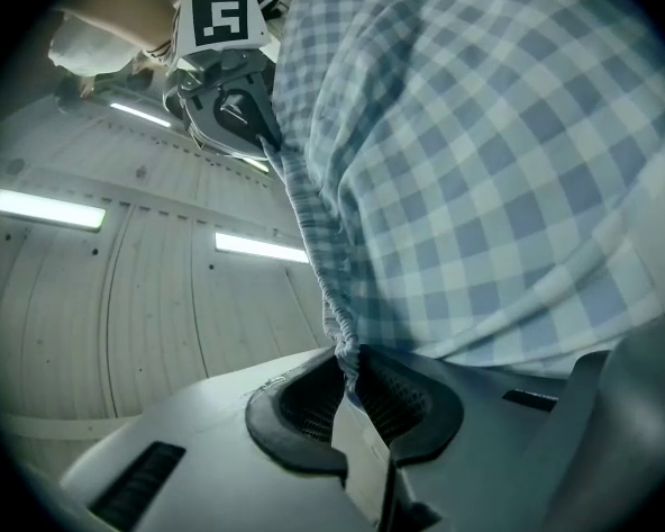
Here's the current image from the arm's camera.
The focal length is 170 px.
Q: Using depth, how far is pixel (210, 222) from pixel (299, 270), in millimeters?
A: Around 1408 millimeters.
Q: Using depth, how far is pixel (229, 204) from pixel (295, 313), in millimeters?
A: Around 2006 millimeters.
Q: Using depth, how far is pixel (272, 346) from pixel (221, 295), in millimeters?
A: Around 701 millimeters.
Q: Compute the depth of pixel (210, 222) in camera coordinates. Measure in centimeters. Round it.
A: Roughly 191 centimeters.
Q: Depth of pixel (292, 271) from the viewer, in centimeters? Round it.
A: That's 247 centimeters.
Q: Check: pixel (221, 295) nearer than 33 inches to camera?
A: no
